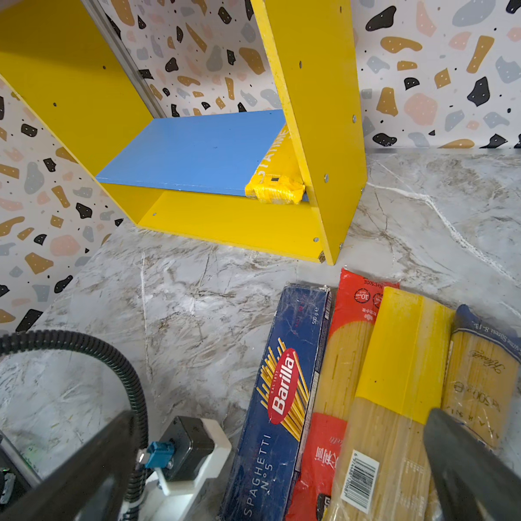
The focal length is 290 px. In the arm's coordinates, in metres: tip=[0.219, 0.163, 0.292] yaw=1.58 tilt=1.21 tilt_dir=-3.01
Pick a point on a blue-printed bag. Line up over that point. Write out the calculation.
Blue-printed bag: pixel (480, 374)
Spot straight below the gripper: (362, 492)
Offset right in the picture ≈ 0.132 m
Offset up in the picture ≈ 0.085 m
Picture right, in the arm's axes = (cos(yaw), sin(yaw)) = (cos(1.58), sin(1.58)) = (-0.009, 1.000)
Picture up, in the arm's axes = (-sin(yaw), cos(yaw)) = (-1.000, -0.009)
Move = offset right * picture right + offset up * picture up = 0.132 * (-0.009, 1.000) + 0.085 * (-1.000, -0.009) = (-0.086, 0.131) m
Target = tip + move = (0.219, 0.163) + (-0.086, 0.131) = (0.133, 0.294) m
Length of the move = sqrt((-0.086)^2 + 0.131^2) = 0.157 m
Lined up before moving (within 0.02 m)? 0.157 >= 0.02, so no
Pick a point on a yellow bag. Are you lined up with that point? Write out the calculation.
Yellow bag: pixel (403, 361)
Spot straight below the gripper: (362, 492)
Offset right in the picture ≈ 0.064 m
Offset up in the picture ≈ 0.105 m
Picture right, in the arm's axes = (cos(yaw), sin(yaw)) = (cos(1.58), sin(1.58)) = (-0.009, 1.000)
Picture up, in the arm's axes = (-sin(yaw), cos(yaw)) = (-1.000, -0.009)
Move = offset right * picture right + offset up * picture up = 0.064 * (-0.009, 1.000) + 0.105 * (-1.000, -0.009) = (-0.106, 0.063) m
Target = tip + move = (0.219, 0.163) + (-0.106, 0.063) = (0.113, 0.226) m
Length of the move = sqrt((-0.106)^2 + 0.063^2) = 0.123 m
Lined up (within 0.02 m)? 0.123 >= 0.02, so no
